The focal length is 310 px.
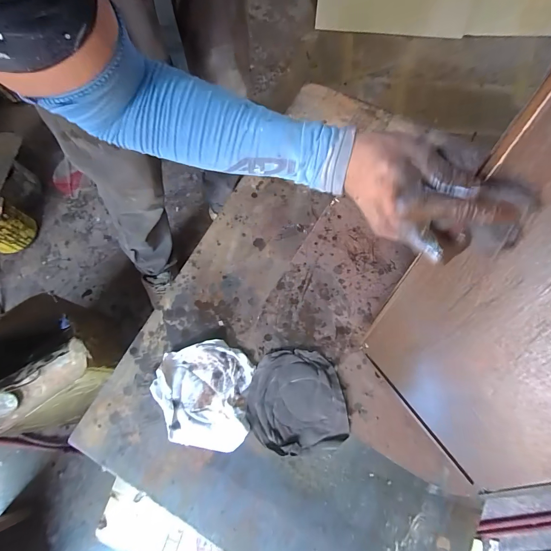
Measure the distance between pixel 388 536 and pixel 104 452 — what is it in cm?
47.6

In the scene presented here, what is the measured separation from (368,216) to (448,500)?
487 millimetres

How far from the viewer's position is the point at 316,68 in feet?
4.412

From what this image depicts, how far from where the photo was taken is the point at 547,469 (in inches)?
12.66

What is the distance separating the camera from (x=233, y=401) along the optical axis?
1.755ft

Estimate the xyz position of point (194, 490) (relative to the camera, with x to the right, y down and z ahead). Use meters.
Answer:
(-0.131, 0.350, 0.513)

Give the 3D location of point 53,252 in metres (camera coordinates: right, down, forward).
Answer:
(-0.774, -0.081, 1.098)

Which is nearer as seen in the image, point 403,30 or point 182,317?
point 182,317

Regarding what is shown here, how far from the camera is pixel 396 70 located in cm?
131.1

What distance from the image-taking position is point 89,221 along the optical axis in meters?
1.142

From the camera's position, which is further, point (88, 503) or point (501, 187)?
point (88, 503)

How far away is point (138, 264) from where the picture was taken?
2.896ft

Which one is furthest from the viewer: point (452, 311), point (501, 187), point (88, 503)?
point (88, 503)

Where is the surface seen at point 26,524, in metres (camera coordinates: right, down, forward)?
(-0.659, 0.660, 0.834)

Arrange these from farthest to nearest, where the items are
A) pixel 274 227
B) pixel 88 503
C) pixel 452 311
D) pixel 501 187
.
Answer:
pixel 88 503
pixel 274 227
pixel 452 311
pixel 501 187

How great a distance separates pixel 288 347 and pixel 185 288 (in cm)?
23.0

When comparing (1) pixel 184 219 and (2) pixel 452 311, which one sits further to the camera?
(1) pixel 184 219

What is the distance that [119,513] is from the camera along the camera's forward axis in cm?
83.5

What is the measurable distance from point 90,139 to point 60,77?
0.268m

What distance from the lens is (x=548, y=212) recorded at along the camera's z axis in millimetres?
246

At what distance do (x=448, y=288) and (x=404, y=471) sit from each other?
342 millimetres

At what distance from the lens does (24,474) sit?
920 mm

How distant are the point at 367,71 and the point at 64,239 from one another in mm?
1368
